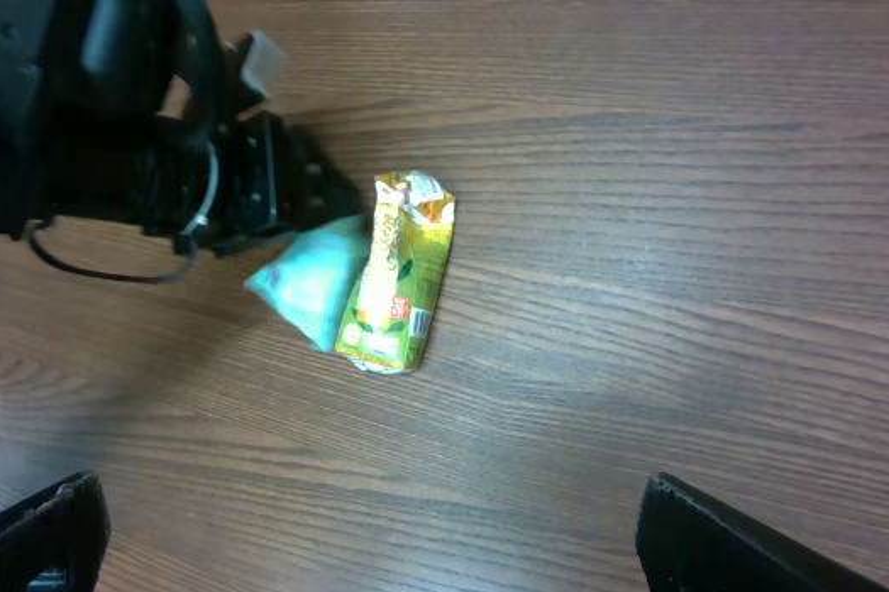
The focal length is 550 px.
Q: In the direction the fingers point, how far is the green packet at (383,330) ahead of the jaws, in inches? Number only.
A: 10.1
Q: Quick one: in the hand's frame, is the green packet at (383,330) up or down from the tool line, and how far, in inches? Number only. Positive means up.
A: -3.9
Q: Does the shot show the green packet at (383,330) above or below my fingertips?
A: above
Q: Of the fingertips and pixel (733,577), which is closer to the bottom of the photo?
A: pixel (733,577)
